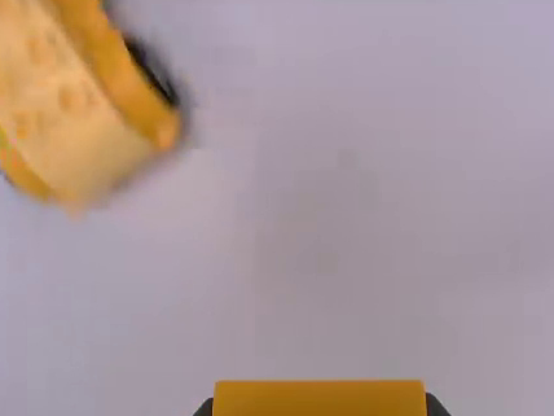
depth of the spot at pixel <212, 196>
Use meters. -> It's about 0.200m away.
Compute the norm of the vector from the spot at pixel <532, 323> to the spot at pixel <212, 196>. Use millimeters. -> 143mm or so.
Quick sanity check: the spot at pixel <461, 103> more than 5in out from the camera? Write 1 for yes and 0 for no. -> 1
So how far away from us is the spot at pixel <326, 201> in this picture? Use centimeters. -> It's roughly 19.9cm from the lens.
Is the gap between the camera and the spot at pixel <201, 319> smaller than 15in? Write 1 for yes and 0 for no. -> 1
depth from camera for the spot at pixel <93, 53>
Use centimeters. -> Somewhere near 16.2cm.
